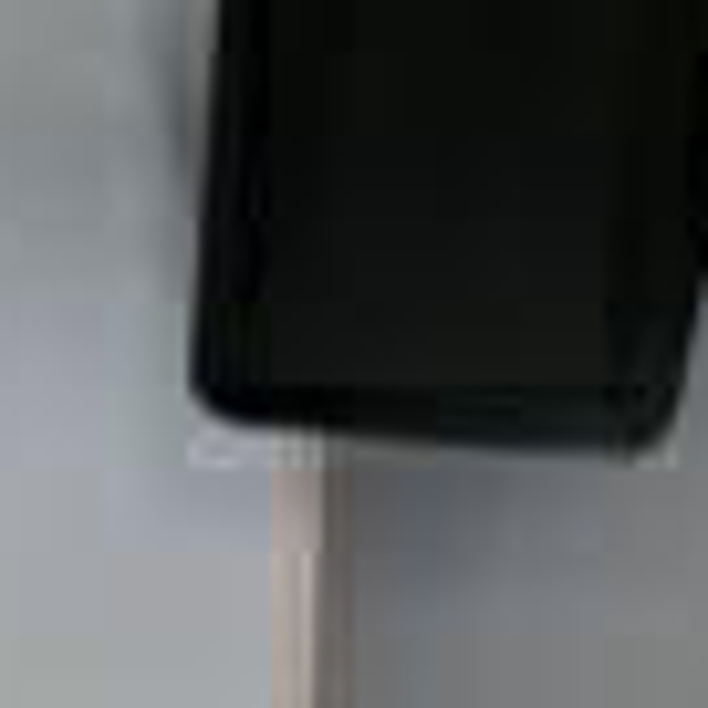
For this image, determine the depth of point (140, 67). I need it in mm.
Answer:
174 millimetres
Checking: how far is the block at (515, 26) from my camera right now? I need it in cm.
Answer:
13.7 centimetres
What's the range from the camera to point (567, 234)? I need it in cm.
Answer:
14.6 centimetres
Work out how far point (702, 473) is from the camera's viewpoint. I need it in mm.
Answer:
210 millimetres
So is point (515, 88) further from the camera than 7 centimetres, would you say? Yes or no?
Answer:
Yes
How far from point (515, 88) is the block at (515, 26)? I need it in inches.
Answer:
0.2 inches
